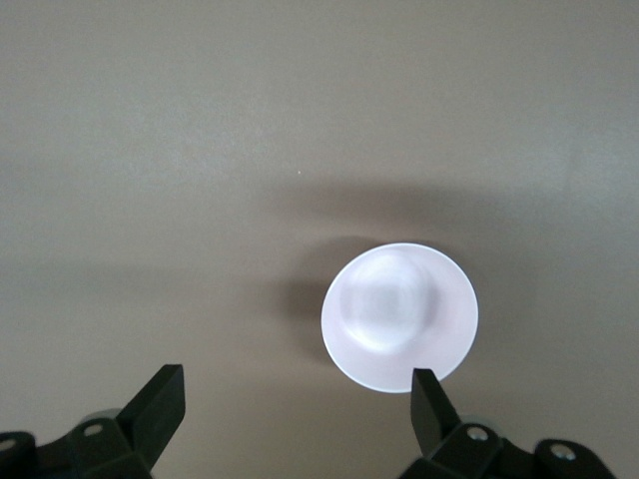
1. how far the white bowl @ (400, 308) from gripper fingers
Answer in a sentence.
The straight-line distance between the gripper tips and the white bowl @ (400, 308) is 191 mm.
